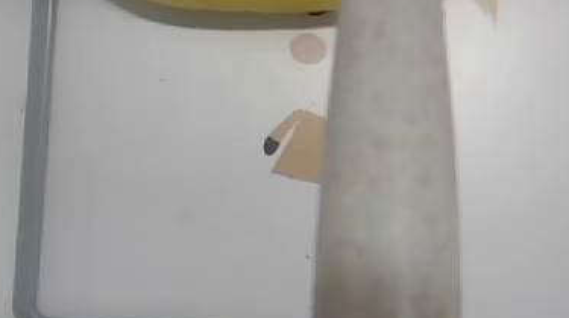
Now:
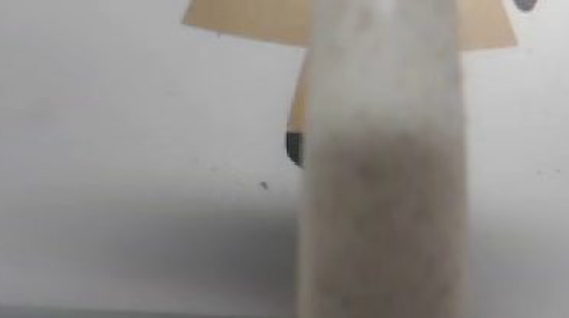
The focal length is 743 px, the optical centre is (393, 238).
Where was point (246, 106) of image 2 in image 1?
[302, 216]
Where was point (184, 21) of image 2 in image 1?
[272, 171]
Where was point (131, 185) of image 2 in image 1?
[234, 256]
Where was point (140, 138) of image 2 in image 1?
[242, 231]
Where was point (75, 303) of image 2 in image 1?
out of view
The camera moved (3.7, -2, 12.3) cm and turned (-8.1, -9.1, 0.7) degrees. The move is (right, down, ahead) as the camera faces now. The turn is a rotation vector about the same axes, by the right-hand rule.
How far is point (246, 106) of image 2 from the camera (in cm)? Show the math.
In image 1: (302, 216)
Lens distortion: small
Corrected for the turn = (302, 216) rotated by (8.1, 9.1, -0.7) degrees = (419, 110)
Parallax in x = 419 - 246 = 173 px
Pixels from centre = 419 - 393 = 26 px
Depth = (focal length · move right - pixels from centre · move ahead) / parallax = (743 · 3.7 - 26 · 12.3) / 173 = (2749.1 - 319.8) / 173 = 2429.3 / 173 = 14.0 cm
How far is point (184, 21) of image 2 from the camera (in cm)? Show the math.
In image 1: (272, 171)
Lens distortion: small
Corrected for the turn = (272, 171) rotated by (8.1, 9.1, -0.7) degrees = (388, 65)
Parallax in x = 388 - 184 = 204 px
Pixels from centre = 388 - 393 = -5 px
Depth = (focal length · move right - pixels from centre · move ahead) / parallax = (743 · 3.7 - (-5) · 12.3) / 204 = (2749.1 - (-61.5)) / 204 = 2810.6 / 204 = 13.8 cm
